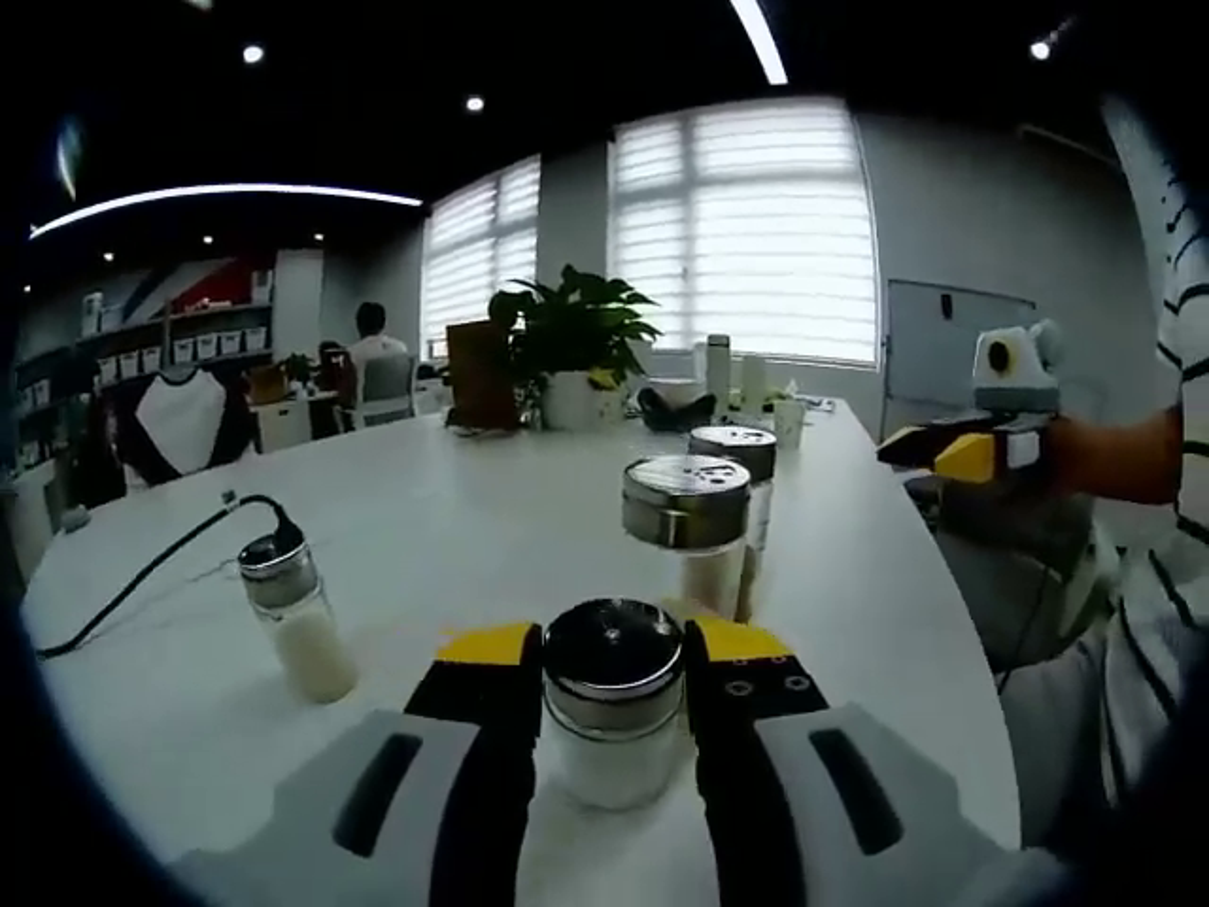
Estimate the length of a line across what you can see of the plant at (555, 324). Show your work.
Physical span ≈ 32.5 cm
Edge pixels: (499, 326), (647, 322)
Span in the image = √((647 − 499)² + (326 − 322)²) = 148 px
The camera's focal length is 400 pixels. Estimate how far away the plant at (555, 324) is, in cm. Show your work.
Distance = focal length × physical span / span in the image = 400 × 32.5 / 148 = 87.8 cm
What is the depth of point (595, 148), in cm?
231.7
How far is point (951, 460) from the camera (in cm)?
16.4
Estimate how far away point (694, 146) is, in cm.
202.0
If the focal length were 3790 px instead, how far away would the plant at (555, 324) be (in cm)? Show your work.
Distance = focal length × physical span / span in the image = 3790 × 32.5 / 148 = 832.3 cm
